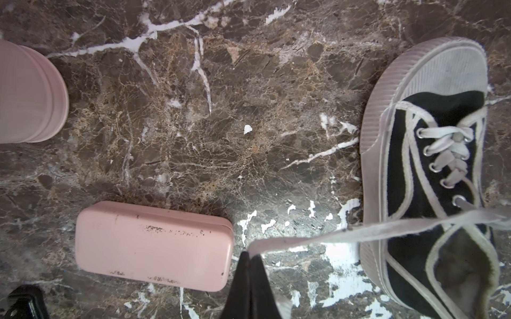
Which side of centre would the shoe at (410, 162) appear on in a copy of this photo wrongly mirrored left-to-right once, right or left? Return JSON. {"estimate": "left"}
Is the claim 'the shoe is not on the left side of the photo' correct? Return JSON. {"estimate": "yes"}
